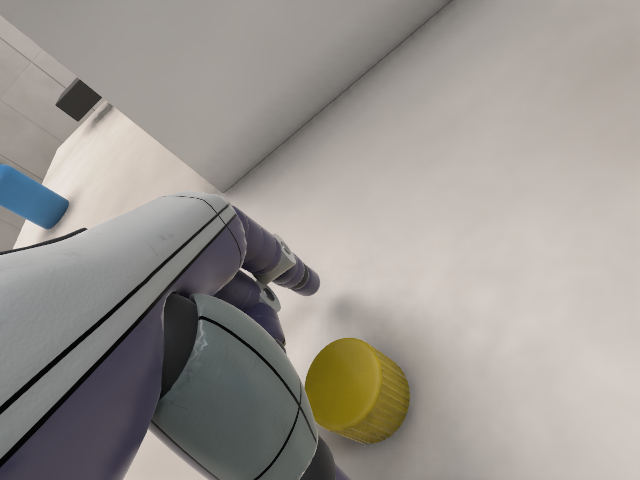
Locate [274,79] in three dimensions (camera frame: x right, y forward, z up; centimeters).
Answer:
(-3.4, 30.8, 12.0)

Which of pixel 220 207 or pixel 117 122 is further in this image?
pixel 117 122

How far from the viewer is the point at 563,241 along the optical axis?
16.5cm

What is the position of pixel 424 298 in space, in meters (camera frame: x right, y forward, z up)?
(0.048, 0.188, -0.027)

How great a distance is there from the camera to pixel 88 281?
0.066 meters

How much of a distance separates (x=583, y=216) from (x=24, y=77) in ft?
9.280

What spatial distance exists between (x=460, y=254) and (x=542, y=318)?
0.046 metres

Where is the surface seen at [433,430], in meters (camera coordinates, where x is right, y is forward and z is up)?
(0.043, 0.156, -0.072)

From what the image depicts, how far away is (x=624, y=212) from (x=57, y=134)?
2929 millimetres

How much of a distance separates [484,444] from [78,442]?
13.4cm

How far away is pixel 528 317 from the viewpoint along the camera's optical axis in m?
0.158

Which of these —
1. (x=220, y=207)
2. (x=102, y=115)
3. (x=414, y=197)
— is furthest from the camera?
(x=102, y=115)

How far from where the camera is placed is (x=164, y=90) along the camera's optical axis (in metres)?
0.293

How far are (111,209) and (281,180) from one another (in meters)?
0.309

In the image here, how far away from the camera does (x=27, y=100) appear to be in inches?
91.16

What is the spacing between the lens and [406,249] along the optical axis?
20.9cm

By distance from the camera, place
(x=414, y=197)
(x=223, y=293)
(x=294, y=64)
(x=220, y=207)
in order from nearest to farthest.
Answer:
(x=220, y=207), (x=223, y=293), (x=414, y=197), (x=294, y=64)

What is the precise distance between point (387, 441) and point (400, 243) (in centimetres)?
9.4

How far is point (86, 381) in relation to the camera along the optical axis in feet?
0.186

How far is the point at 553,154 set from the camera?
0.188 m

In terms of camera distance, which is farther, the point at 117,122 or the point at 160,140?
the point at 117,122

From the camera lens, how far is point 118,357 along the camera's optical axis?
62mm

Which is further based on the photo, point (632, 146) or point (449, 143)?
point (449, 143)
